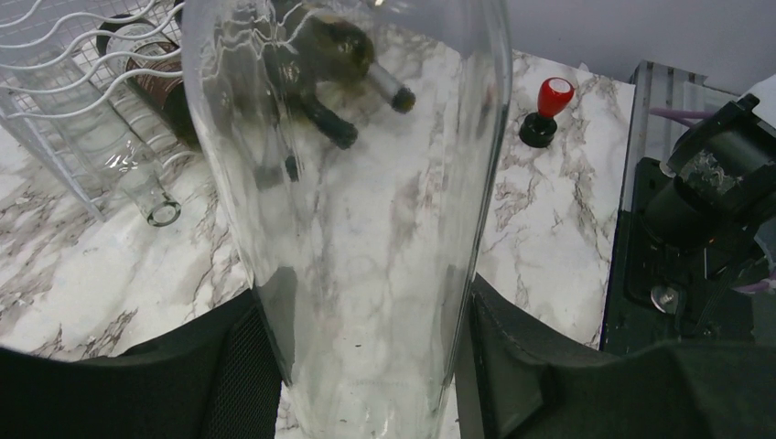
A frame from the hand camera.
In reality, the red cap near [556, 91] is 33 millimetres wide.
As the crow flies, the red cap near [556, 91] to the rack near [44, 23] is 627 millimetres.
